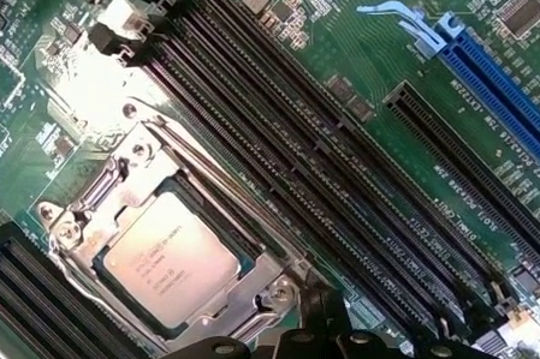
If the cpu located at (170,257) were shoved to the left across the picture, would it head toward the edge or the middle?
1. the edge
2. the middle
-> 1. the edge
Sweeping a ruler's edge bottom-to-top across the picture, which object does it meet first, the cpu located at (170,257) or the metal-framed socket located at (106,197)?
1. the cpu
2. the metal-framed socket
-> 1. the cpu
